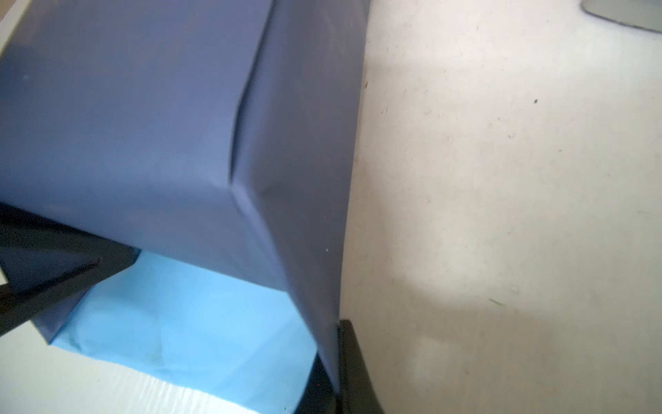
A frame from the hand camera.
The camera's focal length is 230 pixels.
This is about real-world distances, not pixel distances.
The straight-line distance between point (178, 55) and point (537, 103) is 14 cm.
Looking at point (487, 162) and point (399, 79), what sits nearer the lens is point (487, 162).
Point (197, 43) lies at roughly 6 cm from the camera.
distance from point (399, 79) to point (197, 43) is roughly 10 cm
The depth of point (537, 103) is 11 cm.
